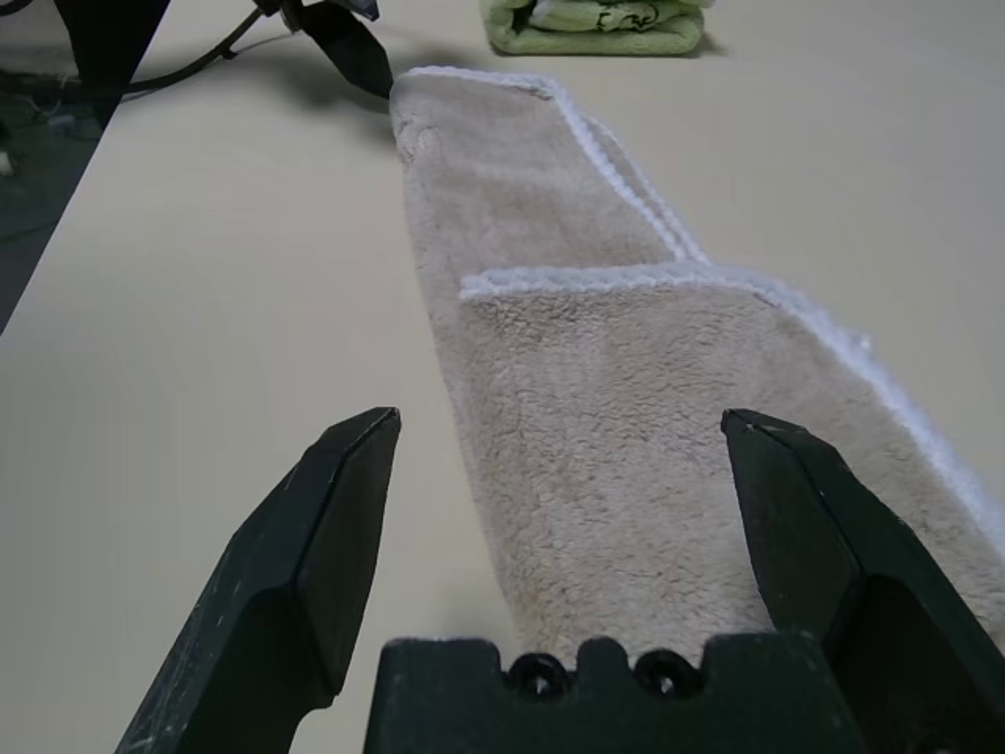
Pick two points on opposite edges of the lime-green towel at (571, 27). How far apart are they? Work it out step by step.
Real size ≈ 16.7 cm
Edge pixels: (487, 27), (702, 27)
Size in pixels = 702 - 487 = 215 px
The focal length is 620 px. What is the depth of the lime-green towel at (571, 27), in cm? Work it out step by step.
Depth = focal length * real size / size in pixels = 620 * 16.7 / 215 = 48.2 cm
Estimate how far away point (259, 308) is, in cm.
26.2
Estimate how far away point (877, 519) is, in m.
0.083
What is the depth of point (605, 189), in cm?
33.7
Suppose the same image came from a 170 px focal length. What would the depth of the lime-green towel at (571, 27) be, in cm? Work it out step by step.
Depth = focal length * real size / size in pixels = 170 * 16.7 / 215 = 13.2 cm
